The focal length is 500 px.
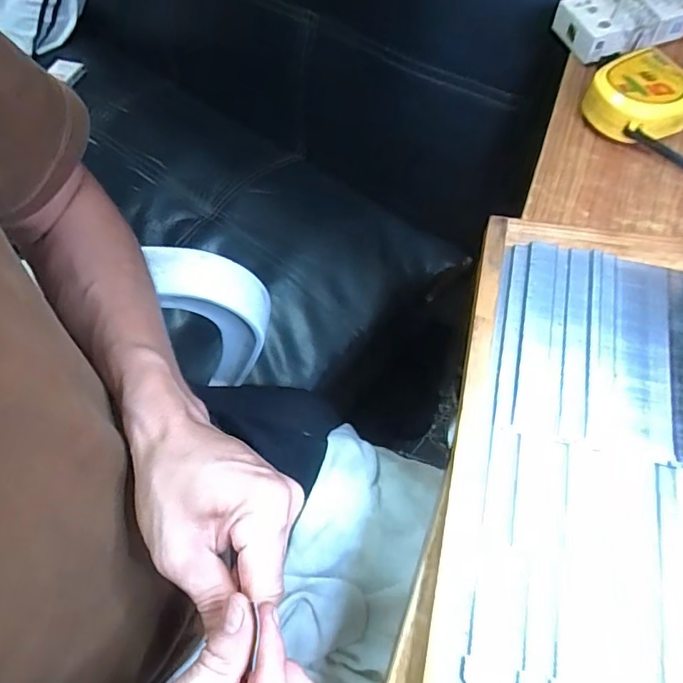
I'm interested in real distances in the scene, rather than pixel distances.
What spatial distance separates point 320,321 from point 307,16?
465mm

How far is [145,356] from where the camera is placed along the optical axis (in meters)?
0.303

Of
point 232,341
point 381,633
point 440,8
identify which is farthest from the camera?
point 440,8

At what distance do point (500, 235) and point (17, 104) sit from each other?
11.34 inches

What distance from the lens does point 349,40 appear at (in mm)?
744

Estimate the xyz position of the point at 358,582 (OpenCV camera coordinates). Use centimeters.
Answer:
(1.4, 20.9, 42.4)

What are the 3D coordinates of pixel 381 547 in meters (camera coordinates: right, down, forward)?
(0.034, 0.179, 0.428)

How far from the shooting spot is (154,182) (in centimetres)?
88.8

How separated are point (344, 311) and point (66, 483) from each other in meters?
0.559

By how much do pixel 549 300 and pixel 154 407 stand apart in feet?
0.814

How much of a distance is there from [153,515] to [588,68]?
0.471m

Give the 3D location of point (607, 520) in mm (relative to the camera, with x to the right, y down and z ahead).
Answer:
(138, 93, 261)

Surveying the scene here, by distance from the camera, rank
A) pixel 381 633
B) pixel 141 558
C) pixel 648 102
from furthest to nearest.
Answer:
pixel 381 633, pixel 648 102, pixel 141 558

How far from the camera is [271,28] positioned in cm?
83.2

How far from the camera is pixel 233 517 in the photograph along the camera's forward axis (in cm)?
24.4

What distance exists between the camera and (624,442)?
0.906ft

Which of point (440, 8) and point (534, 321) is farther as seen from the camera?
point (440, 8)

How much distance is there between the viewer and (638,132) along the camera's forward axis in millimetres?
370

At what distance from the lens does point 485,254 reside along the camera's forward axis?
325 millimetres

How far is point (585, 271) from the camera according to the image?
1.073 feet

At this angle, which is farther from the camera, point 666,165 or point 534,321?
point 666,165

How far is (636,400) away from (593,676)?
14.4 centimetres

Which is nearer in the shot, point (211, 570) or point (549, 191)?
point (211, 570)
